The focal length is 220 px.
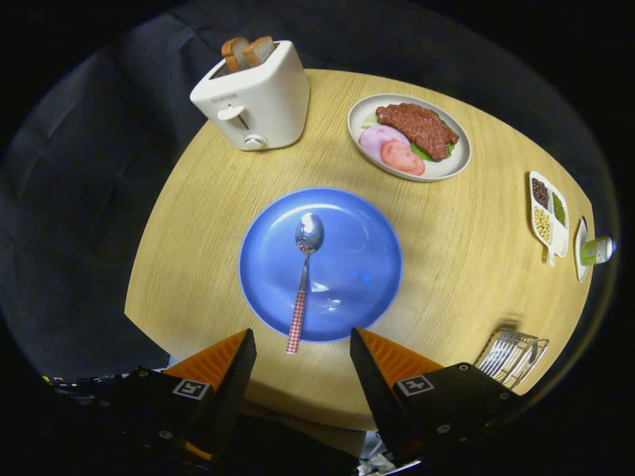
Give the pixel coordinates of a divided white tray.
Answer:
(550, 206)

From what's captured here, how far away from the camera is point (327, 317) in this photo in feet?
0.824

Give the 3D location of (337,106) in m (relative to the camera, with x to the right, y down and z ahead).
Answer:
(0.042, -0.284, 0.337)

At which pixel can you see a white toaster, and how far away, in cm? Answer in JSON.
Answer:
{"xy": [255, 96], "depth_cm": 19.5}

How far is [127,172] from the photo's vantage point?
1.620 ft

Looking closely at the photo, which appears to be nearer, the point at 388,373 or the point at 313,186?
the point at 388,373

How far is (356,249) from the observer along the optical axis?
0.268 metres

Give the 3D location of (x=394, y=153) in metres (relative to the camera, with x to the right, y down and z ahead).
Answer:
(0.113, -0.141, 0.280)

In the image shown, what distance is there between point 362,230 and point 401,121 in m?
0.217

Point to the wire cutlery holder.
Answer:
[512,357]

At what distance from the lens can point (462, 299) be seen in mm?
239

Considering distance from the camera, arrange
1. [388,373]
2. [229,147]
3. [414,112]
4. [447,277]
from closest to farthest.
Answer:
[388,373], [447,277], [414,112], [229,147]

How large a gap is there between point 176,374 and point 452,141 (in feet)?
1.432

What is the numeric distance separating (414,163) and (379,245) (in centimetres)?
15.0

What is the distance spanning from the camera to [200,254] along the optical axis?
1.010 feet

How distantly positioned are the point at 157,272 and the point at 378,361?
15.57 inches

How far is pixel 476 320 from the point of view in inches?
8.93

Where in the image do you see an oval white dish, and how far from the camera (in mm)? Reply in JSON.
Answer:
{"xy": [455, 143], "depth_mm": 272}

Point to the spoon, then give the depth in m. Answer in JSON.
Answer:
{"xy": [303, 277], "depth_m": 0.267}

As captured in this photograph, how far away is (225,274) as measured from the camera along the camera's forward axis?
0.294m

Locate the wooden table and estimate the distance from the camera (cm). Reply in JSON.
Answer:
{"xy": [461, 257], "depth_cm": 25.2}

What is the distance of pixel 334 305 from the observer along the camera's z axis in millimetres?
255

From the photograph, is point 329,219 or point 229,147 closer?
point 329,219
